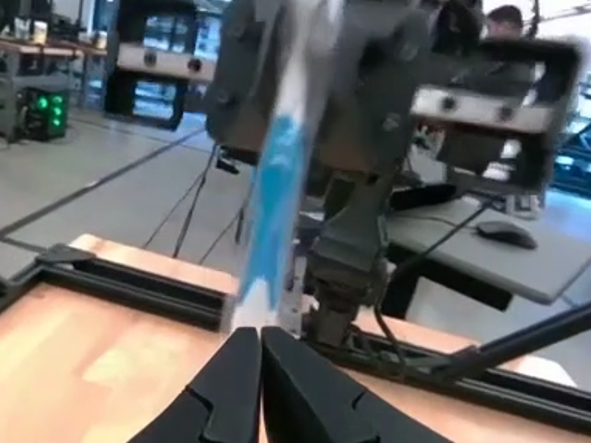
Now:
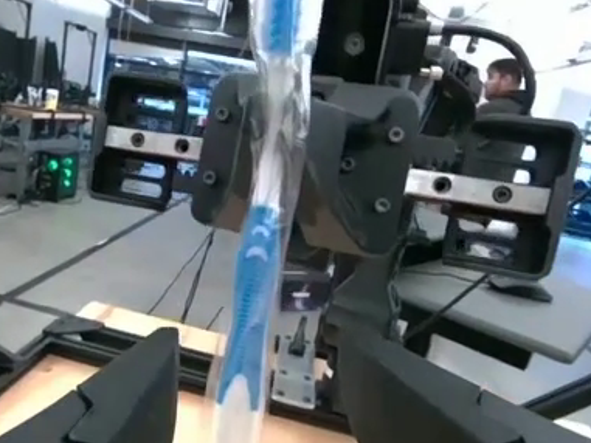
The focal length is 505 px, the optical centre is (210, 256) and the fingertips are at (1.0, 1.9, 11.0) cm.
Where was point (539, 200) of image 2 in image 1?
[538, 120]
